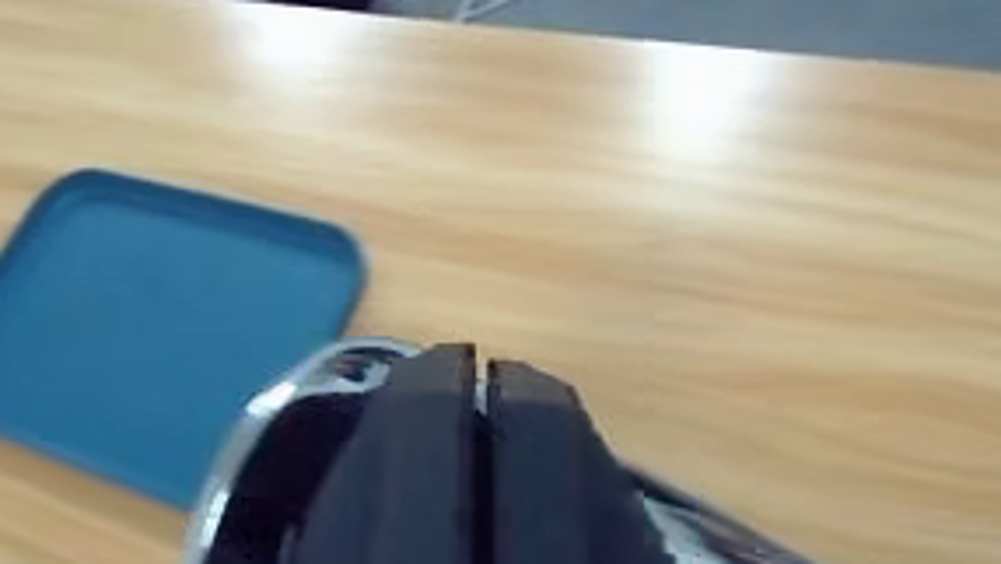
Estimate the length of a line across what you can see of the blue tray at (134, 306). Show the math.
Physical size ≈ 16.5 cm
Edges: (89, 467), (198, 194)
Size in pixels = √((198 − 89)² + (467 − 194)²) = 294 px
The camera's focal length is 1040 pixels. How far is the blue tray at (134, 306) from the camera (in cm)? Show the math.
Distance = focal length × physical size / size in pixels = 1040 × 16.5 / 294 = 58.4 cm
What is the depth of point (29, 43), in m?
0.71
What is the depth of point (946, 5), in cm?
144.6
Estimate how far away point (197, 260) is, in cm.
56.4
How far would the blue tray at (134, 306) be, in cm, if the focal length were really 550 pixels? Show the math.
Distance = focal length × physical size / size in pixels = 550 × 16.5 / 294 = 30.9 cm
